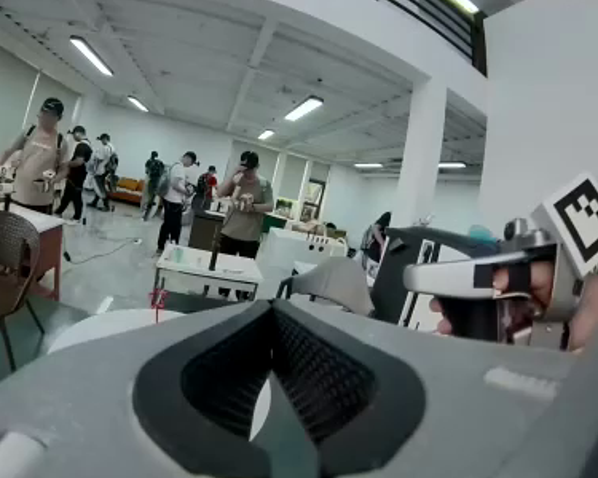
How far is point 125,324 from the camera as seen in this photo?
59.5cm

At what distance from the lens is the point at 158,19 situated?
1641 millimetres

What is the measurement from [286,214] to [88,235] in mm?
3614

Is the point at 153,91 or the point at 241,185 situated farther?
the point at 153,91

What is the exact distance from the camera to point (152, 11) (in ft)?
4.914

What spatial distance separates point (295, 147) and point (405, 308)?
408.3 centimetres

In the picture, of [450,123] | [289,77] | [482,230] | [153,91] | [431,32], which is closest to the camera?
[482,230]

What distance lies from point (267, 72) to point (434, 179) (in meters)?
2.374

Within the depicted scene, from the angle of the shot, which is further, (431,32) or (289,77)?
(289,77)

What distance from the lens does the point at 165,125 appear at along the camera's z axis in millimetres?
4290

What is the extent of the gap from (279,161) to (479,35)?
3.953 meters

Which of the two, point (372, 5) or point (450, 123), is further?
point (450, 123)

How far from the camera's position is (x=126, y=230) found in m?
3.845

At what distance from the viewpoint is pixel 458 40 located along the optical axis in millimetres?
2013

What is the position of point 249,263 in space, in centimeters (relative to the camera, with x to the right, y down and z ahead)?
(-38.1, 19.9, 187.6)

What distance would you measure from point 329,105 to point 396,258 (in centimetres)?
304.2

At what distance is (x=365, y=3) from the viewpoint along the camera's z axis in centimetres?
135.3

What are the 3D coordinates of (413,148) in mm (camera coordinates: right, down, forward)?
(1041, -760, 1950)

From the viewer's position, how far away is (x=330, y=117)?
3.973 meters

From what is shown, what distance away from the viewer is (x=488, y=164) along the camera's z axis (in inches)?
84.47

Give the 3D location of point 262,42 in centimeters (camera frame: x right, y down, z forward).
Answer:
(-31.7, -182.6, 174.9)

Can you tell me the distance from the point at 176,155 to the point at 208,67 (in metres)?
2.333

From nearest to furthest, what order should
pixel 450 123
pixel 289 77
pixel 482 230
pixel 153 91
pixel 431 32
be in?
pixel 482 230 < pixel 431 32 < pixel 289 77 < pixel 450 123 < pixel 153 91
